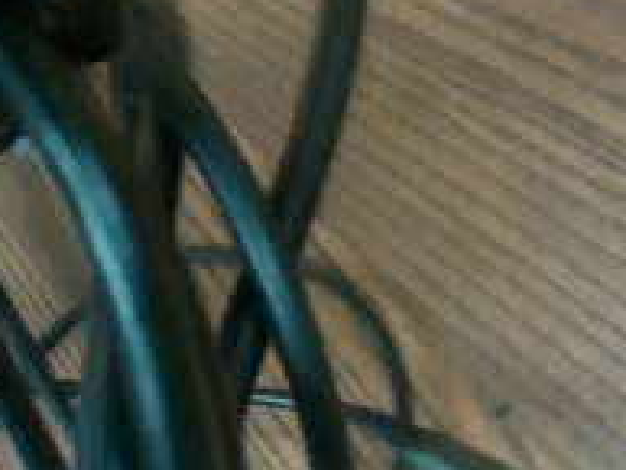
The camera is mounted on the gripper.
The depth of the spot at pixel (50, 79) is 72 mm.
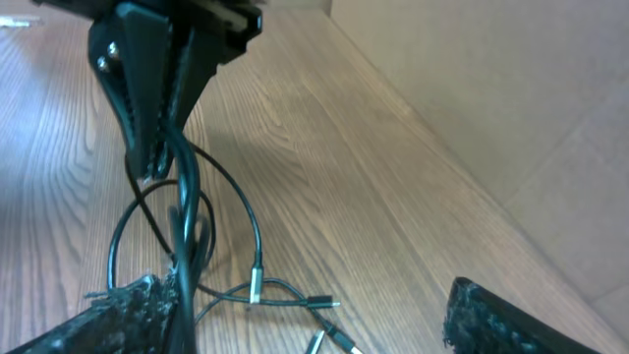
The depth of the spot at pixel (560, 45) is 352 mm.
